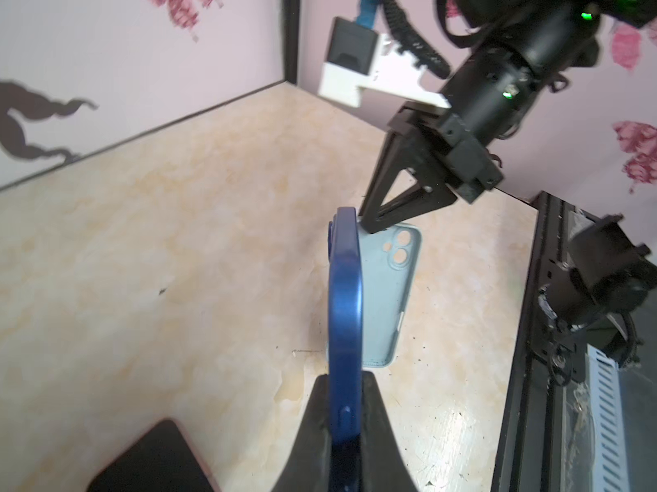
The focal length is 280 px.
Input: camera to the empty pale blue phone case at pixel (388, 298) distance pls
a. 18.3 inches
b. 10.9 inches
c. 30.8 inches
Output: b
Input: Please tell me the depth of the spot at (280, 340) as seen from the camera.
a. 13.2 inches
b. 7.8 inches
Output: a
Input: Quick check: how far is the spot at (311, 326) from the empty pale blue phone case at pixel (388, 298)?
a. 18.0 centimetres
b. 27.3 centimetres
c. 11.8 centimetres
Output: c
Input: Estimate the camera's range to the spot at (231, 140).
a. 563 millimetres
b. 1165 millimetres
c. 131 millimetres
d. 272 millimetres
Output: a
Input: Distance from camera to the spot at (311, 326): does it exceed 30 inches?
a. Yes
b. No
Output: b
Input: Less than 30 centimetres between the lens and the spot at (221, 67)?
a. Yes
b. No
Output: b
